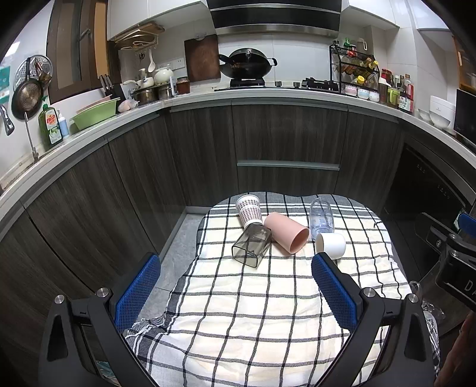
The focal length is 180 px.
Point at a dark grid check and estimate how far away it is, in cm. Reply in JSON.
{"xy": [235, 324], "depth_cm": 30.4}
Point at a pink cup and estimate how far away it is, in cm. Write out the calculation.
Position in the image: (290, 234)
Opposite edges: (278, 243), (291, 219)
Span in pixels = sqrt((291 - 278)**2 + (243 - 219)**2) = 27 px
Actual span ~ 6.7 cm
Depth = focal length * actual span / span in pixels = 180 * 6.7 / 27 = 44.7 cm
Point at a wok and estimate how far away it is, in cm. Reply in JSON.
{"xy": [245, 63], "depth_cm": 79.6}
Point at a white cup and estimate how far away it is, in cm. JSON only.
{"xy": [331, 243], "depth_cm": 37.3}
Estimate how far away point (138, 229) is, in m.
0.763
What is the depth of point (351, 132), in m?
0.774
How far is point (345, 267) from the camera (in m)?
0.377
